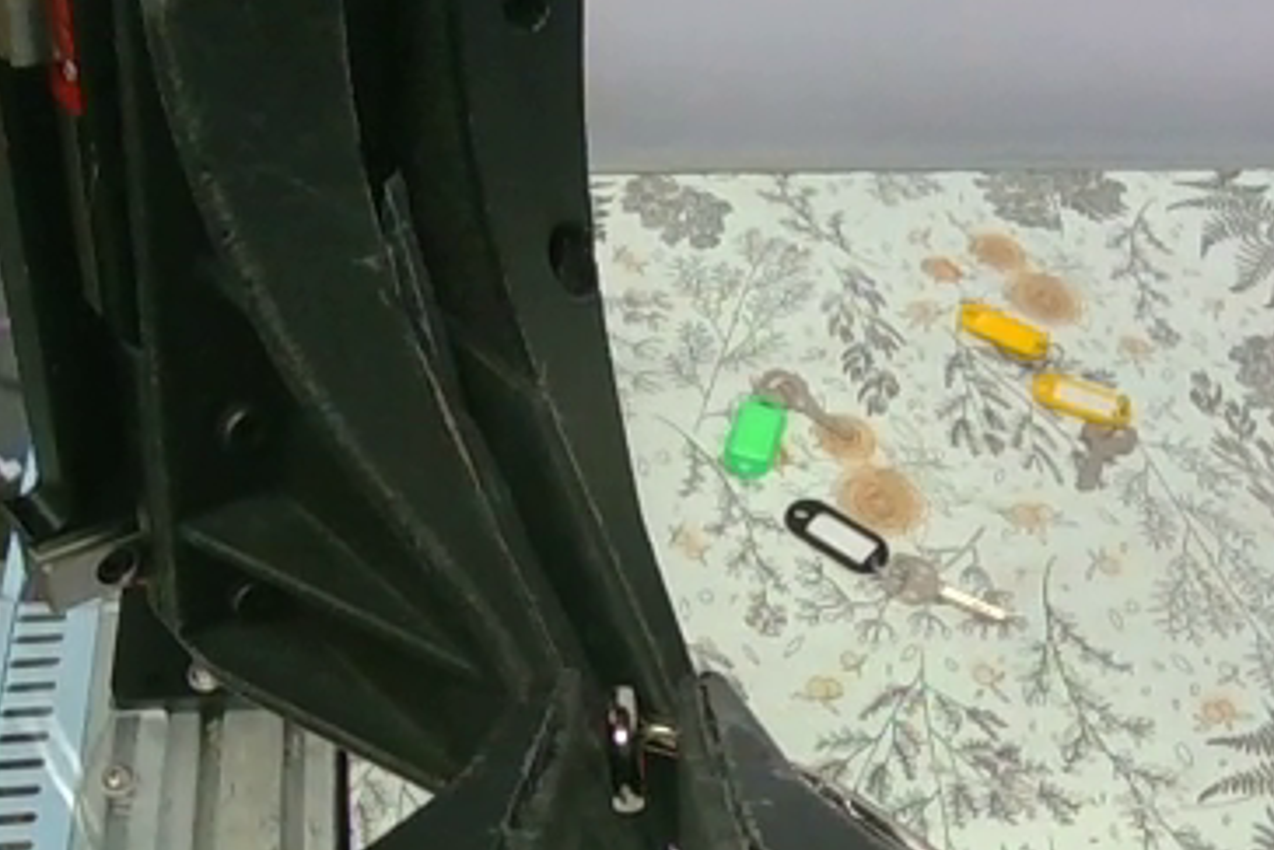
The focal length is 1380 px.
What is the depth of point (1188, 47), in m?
0.824
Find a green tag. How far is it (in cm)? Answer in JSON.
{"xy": [754, 435], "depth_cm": 62.4}
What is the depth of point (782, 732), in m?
0.525
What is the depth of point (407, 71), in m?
0.164
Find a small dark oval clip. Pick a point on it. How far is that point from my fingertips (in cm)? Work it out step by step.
Where the fingertips would meet: at (632, 701), depth ≈ 14.9 cm
Small dark oval clip: at (817, 522), depth ≈ 59.3 cm
Ahead = object depth − fingertip depth = 59.3 − 14.9 = 44.4 cm
Right of the fingertips ≈ 7.8 cm
Down from the fingertips ≈ -2.2 cm
Total distance = √(ahead² + right² + down²) = √(44.4² + 7.8² + (-2.2)²) = 45.1 cm
